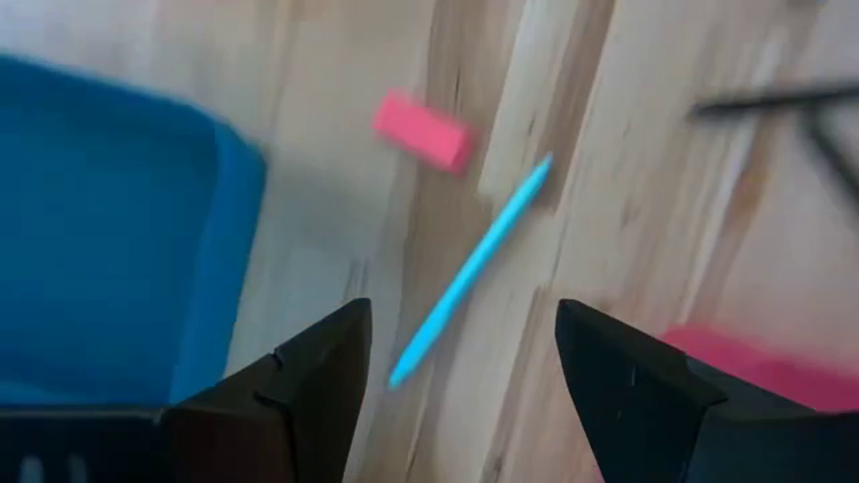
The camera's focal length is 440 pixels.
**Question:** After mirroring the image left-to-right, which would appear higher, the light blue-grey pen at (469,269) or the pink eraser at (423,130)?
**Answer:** the pink eraser

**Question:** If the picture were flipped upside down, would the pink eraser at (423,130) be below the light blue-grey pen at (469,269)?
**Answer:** yes

